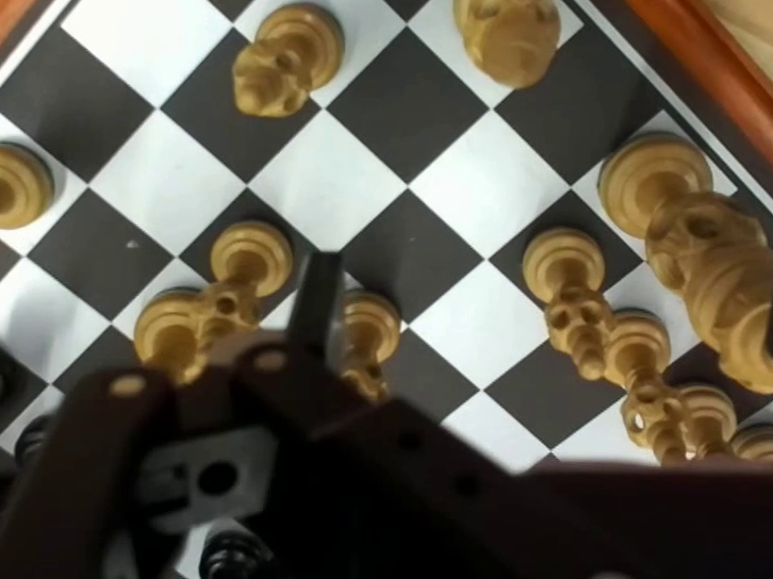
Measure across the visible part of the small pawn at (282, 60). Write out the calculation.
Actual span ≈ 2.1 cm
Endpoints: (256, 34), (312, 90)
Span in the image = √((312 - 256)² + (90 - 34)²) = 79 px
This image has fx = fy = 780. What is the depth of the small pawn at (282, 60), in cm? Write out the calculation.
Distance = focal length · actual span / span in the image = 780 · 2.1 / 79 = 20.7 cm
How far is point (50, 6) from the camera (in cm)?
25.1
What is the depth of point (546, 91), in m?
0.254
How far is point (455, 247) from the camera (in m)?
0.276
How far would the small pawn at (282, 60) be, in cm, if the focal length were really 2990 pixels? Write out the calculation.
Distance = focal length · actual span / span in the image = 2990 · 2.1 / 79 = 79.5 cm
